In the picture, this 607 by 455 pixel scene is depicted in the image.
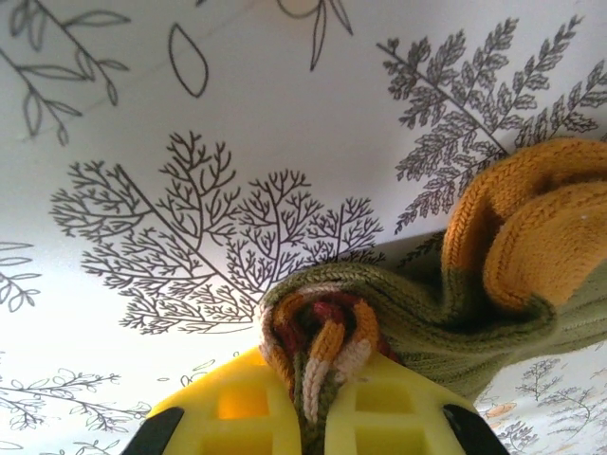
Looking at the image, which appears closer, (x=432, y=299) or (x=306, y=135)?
(x=306, y=135)

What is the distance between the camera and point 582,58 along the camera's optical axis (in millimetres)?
64

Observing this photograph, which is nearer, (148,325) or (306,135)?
(306,135)

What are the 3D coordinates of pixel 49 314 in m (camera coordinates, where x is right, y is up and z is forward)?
(-0.052, -0.018, 0.074)

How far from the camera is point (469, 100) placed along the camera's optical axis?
0.211 feet

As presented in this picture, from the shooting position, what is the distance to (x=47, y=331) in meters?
0.08

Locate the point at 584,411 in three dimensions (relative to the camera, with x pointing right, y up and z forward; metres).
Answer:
(0.187, -0.124, 0.247)

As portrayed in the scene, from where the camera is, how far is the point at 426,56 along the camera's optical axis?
57 mm

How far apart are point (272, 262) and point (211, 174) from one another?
1.00 inches

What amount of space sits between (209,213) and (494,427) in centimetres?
23.5

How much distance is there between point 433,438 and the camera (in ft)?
0.18

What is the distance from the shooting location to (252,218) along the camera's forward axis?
7.0 cm

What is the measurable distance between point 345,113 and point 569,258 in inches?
2.38

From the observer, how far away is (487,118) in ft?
0.22

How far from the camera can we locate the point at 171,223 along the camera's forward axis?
6.7 cm

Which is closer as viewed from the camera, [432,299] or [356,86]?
[356,86]

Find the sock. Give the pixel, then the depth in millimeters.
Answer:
(536, 223), 73 millimeters

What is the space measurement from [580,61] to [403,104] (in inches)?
1.31
